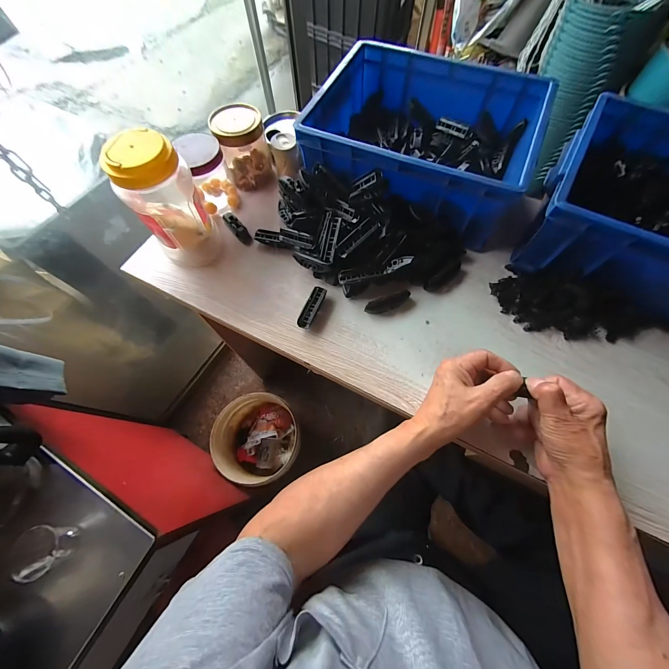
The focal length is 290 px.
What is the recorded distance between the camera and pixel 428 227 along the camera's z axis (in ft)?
1.477

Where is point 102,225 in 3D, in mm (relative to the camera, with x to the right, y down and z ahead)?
(-667, -313, 832)

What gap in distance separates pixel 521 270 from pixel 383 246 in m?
0.222

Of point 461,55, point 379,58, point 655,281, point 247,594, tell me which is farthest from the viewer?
point 461,55

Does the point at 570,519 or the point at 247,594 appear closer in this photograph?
the point at 247,594

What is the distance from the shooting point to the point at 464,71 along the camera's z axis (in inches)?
18.82

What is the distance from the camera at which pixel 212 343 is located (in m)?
1.161

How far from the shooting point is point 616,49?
36.52 inches

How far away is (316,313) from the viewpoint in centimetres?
44.2

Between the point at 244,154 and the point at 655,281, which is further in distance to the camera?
the point at 244,154

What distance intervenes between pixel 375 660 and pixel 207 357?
108.1 cm

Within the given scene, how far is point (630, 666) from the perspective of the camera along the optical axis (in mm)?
228

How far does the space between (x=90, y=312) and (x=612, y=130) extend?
52.06 inches

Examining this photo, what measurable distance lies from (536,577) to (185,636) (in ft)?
1.552

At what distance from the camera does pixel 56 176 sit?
951 mm

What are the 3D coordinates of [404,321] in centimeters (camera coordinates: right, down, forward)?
(10.6, -2.0, 44.0)

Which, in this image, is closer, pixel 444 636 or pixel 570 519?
pixel 444 636

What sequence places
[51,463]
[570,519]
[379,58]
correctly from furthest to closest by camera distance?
1. [379,58]
2. [51,463]
3. [570,519]

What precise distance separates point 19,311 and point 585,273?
1213mm

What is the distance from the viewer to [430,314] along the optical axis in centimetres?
44.2

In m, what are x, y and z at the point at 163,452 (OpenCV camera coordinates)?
(-0.405, 0.279, 0.687)

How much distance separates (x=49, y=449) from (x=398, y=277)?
1.873ft

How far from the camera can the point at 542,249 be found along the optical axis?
41.9 centimetres
